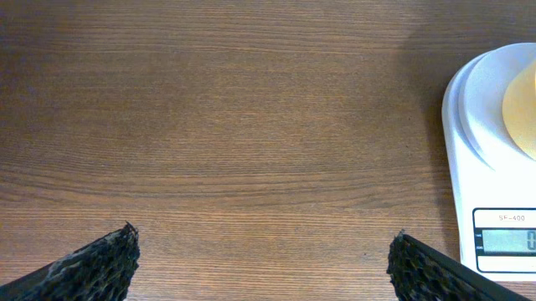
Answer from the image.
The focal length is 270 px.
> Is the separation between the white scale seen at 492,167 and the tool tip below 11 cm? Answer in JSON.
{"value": false}
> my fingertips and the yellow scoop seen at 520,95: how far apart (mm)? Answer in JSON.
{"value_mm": 249}
